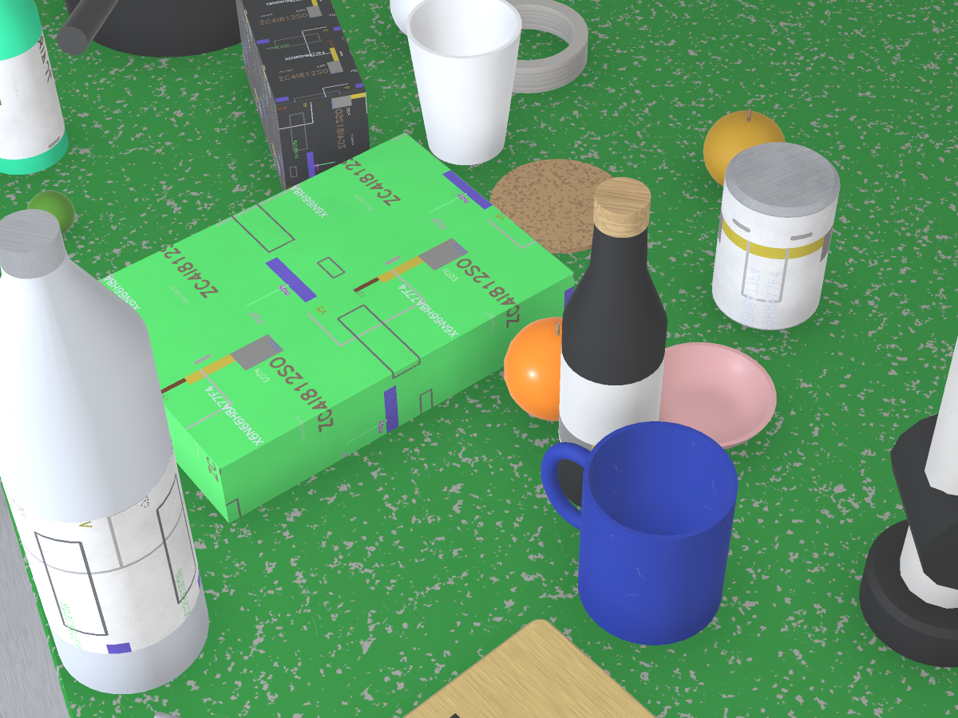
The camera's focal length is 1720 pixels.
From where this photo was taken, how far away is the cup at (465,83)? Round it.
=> 48 in
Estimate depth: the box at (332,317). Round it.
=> 44 in
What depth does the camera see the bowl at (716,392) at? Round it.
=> 44 in
